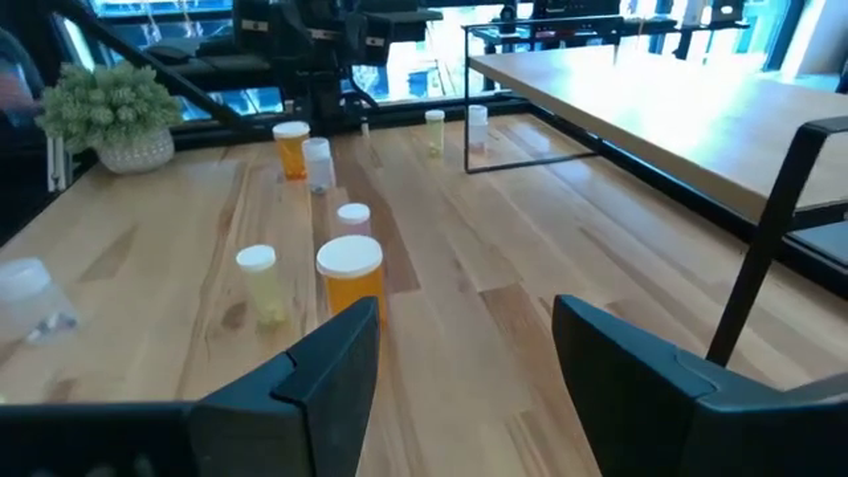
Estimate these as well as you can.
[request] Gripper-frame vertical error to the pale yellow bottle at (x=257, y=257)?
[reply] 63 mm down
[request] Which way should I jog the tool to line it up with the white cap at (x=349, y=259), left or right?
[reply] left
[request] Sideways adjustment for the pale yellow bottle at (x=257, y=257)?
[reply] 134 mm to the left
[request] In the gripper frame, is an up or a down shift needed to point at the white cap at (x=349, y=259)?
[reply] down
